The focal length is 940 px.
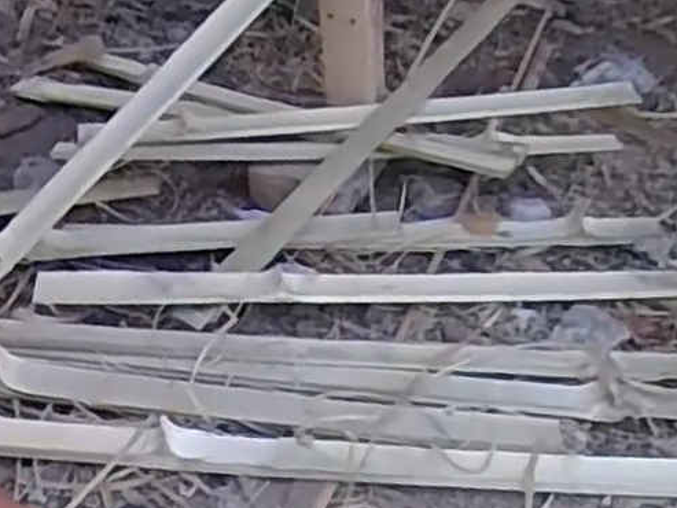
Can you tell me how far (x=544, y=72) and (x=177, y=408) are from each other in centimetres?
63.7

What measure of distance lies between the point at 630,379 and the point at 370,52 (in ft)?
1.199

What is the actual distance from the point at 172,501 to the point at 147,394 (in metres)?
0.081

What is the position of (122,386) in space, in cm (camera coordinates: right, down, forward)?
(-14.4, 8.9, 62.7)

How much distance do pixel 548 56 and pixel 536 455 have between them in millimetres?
604

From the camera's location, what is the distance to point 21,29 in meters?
0.995

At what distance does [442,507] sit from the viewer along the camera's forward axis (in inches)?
22.98

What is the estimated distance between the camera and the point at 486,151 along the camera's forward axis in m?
0.785

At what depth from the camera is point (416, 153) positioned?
0.794m

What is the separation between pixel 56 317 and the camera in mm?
676

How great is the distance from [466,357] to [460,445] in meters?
0.075

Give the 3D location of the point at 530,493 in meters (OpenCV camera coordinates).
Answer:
(0.118, 0.148, 0.584)

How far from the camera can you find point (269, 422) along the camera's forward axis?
61.4cm

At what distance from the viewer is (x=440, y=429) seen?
0.618m

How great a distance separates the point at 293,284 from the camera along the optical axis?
0.695 metres

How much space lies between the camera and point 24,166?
82.1 cm

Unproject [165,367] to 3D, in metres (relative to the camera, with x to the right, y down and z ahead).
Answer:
(-0.120, 0.078, 0.649)

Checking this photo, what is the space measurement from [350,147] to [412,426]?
0.925 feet
